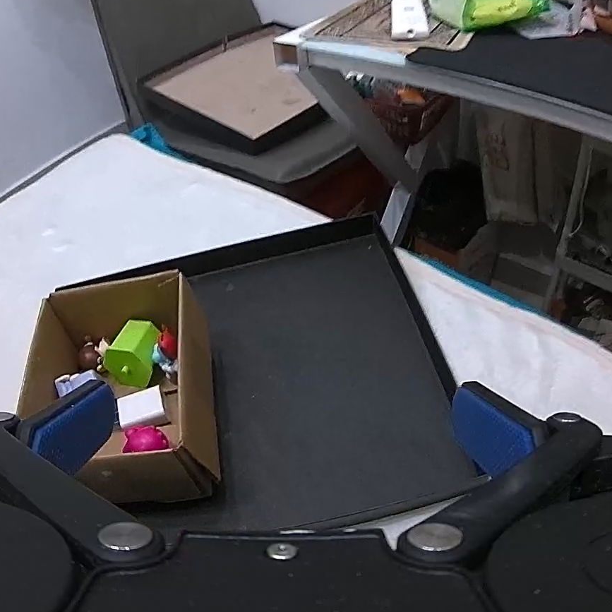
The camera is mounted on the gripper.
Operator: Which thirds line could the cardboard box at pixel (182,472) reach without crossing the centre of the frame: right or left?
[A] right
[B] left
Robot: [B]
Operator: Could the gripper sweep through the whole left half of the photo and hit the green toy block at pixel (127,358)?
[A] yes
[B] no
Robot: [A]
